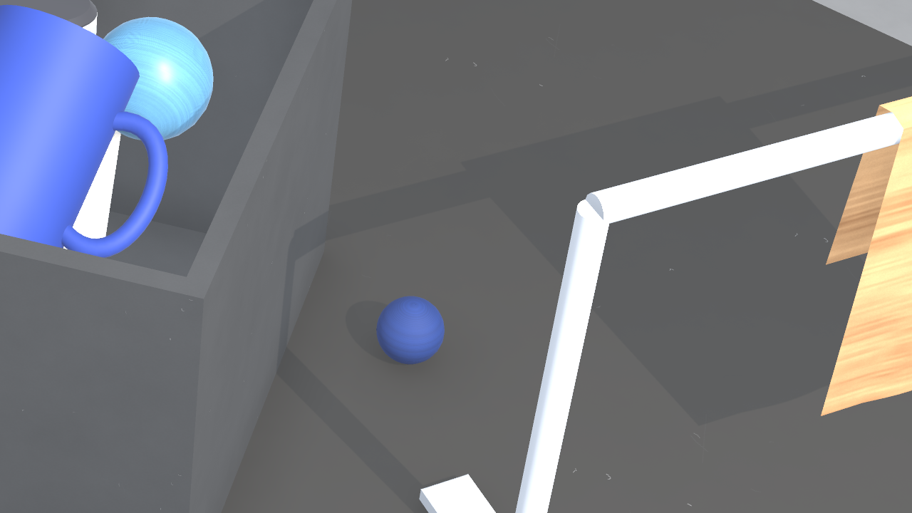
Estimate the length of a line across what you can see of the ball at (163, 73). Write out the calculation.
Real size ≈ 6.4 cm
Opposite edges: (147, 17), (181, 133)
Apparent size = √((181 - 147)² + (133 - 17)²) = 121 px
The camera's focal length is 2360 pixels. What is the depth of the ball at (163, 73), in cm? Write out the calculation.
Distance = focal length × real size / apparent size = 2360 × 6.4 / 121 = 124.8 cm
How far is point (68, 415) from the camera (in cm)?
114.9
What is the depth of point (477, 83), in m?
1.601
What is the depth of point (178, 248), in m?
1.433
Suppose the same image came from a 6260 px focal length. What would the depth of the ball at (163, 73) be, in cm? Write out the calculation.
Distance = focal length × real size / apparent size = 6260 × 6.4 / 121 = 331.1 cm
